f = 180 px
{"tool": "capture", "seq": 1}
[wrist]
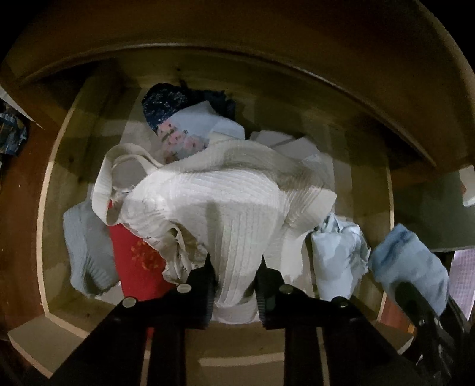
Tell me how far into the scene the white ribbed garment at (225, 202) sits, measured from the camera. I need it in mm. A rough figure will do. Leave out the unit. 103
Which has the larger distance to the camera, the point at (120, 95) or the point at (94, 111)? point at (120, 95)
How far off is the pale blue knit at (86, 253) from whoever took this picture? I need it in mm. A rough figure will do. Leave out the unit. 122
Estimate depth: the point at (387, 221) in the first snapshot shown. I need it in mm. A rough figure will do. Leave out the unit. 164
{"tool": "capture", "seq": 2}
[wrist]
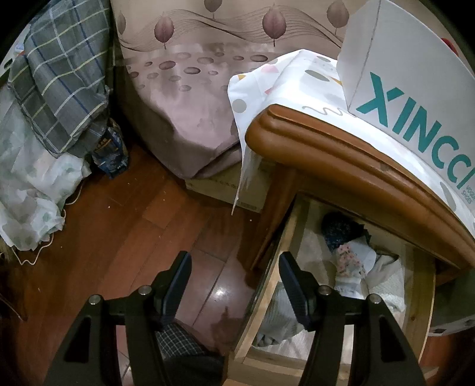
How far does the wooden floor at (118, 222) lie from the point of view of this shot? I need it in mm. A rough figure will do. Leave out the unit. 582
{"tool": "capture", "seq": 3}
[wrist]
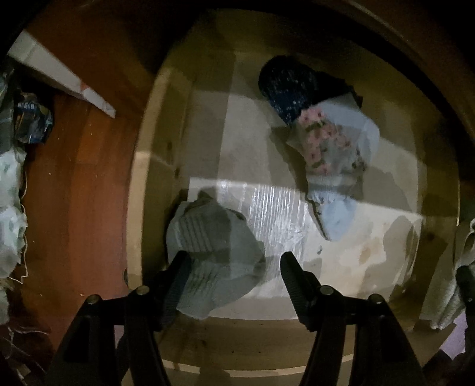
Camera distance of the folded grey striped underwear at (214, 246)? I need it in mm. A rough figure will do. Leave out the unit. 114
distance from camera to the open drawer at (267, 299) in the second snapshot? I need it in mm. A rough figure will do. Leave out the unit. 185
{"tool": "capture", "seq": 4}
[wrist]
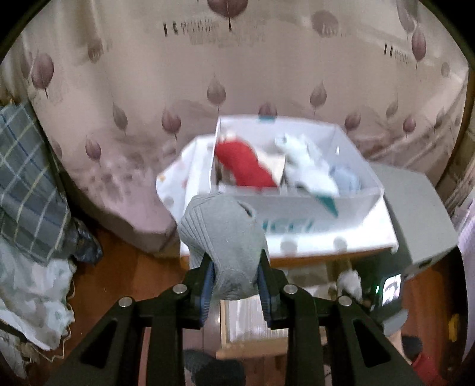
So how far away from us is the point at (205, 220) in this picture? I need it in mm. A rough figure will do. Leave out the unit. 110
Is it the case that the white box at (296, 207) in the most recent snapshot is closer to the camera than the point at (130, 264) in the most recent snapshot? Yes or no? Yes.
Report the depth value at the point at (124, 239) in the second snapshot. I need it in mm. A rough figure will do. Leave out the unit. 548
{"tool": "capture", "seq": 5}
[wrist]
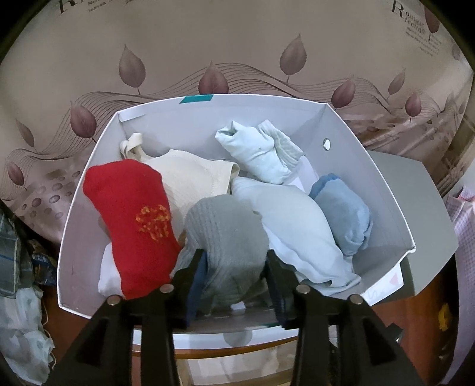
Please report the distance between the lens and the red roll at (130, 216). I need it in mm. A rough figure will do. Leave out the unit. 103
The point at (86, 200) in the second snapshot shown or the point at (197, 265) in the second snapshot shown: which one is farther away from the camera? point at (86, 200) in the second snapshot shown
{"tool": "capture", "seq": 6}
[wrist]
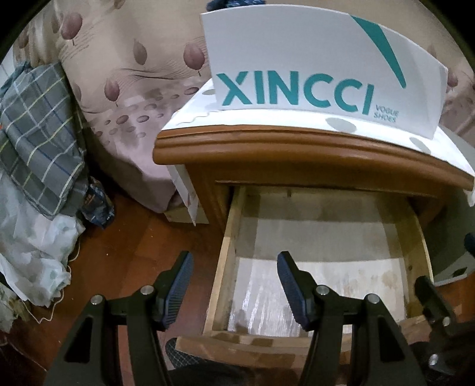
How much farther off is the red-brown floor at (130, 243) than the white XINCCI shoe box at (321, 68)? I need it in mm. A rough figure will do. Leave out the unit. 548
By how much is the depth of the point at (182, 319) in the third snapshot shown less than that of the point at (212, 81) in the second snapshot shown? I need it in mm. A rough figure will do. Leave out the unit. 253
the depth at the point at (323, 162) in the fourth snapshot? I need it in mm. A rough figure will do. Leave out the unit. 453
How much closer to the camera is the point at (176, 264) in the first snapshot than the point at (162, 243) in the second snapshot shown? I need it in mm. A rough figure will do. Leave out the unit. 426
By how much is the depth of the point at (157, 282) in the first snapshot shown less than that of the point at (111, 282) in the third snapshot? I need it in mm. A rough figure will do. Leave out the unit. 284
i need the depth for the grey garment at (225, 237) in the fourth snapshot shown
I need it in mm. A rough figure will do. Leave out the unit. 110
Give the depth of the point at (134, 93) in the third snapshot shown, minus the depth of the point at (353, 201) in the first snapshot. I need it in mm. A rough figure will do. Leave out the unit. -139
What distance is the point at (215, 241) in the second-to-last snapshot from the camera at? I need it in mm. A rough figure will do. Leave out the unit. 111
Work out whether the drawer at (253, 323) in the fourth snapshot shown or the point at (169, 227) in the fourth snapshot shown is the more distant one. point at (169, 227) in the fourth snapshot shown
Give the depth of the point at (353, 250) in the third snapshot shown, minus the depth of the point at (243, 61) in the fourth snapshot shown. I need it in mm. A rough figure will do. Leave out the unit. -201
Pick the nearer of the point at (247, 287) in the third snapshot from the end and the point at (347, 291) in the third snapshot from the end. point at (247, 287) in the third snapshot from the end
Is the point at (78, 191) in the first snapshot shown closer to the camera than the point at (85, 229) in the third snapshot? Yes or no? Yes.
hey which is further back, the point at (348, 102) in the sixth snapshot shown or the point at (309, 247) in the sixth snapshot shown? point at (309, 247) in the sixth snapshot shown
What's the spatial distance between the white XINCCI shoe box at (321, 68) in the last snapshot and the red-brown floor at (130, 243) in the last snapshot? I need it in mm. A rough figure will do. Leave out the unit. 810
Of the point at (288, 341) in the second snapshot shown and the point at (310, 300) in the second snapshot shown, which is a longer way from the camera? point at (288, 341) in the second snapshot shown
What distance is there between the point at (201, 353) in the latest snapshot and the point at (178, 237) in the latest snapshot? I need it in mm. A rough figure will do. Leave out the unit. 571
